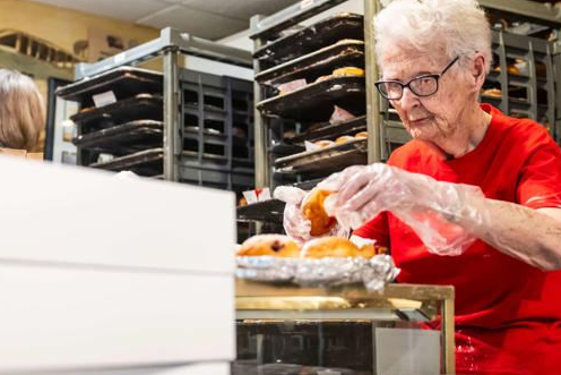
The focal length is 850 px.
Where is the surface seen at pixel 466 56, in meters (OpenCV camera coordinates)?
(0.42, -0.30, 1.94)

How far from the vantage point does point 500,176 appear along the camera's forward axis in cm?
185

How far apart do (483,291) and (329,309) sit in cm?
58

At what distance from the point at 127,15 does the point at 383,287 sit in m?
4.27

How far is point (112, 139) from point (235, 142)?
1.96 ft

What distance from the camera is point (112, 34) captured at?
534 centimetres

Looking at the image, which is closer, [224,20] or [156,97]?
[156,97]

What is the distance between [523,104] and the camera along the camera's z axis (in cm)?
327

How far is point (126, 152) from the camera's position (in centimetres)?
440

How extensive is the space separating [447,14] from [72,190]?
128 cm

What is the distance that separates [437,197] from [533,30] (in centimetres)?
236

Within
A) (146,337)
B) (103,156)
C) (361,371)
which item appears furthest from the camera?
(103,156)

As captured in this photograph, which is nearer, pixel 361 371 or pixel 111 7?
pixel 361 371

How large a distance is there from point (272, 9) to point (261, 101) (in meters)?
1.55

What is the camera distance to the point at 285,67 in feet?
11.4

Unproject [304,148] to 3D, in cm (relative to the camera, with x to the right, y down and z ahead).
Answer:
(10, -16, 355)

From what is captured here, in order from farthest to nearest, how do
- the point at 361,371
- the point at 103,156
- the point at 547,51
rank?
the point at 103,156 → the point at 547,51 → the point at 361,371

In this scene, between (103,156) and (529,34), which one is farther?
(103,156)

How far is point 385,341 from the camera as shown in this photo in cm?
156

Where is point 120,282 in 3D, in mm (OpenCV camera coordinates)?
(-159, 94, 846)

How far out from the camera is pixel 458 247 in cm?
161

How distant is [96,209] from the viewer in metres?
0.83

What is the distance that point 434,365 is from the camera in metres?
1.48
